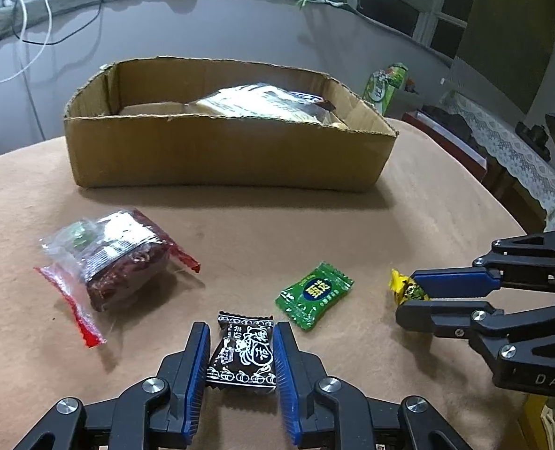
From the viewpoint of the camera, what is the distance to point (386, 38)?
2.502ft

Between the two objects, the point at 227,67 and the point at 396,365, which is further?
the point at 227,67

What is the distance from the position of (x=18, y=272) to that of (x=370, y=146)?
0.26 m

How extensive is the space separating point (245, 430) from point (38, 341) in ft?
0.37

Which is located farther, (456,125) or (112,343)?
(456,125)

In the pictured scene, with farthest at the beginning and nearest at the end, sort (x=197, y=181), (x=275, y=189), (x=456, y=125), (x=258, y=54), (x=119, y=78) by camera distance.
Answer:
(x=456, y=125) > (x=258, y=54) > (x=119, y=78) > (x=275, y=189) > (x=197, y=181)

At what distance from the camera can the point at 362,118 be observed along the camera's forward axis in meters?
0.27

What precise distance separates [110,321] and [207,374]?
62 millimetres

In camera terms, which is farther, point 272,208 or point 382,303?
point 272,208

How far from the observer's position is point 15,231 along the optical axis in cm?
14.1

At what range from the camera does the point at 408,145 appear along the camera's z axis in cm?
39.6

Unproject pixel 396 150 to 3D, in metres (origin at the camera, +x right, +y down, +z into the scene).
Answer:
(0.164, -0.104, 0.367)

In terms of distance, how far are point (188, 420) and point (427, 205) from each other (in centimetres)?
29.9

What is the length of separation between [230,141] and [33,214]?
0.15 meters

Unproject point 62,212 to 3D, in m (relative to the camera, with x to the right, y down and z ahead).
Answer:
(-0.151, -0.013, 0.164)

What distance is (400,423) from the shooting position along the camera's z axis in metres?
0.06

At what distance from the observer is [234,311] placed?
146 millimetres

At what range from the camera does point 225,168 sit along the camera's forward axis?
0.668ft

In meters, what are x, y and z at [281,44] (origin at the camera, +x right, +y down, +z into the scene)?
(0.024, -0.481, 0.662)

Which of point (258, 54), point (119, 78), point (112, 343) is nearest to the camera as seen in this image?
point (112, 343)

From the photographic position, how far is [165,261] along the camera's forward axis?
0.449 ft

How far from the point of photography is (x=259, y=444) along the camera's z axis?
3.88 inches

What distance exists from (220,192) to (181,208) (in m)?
0.03
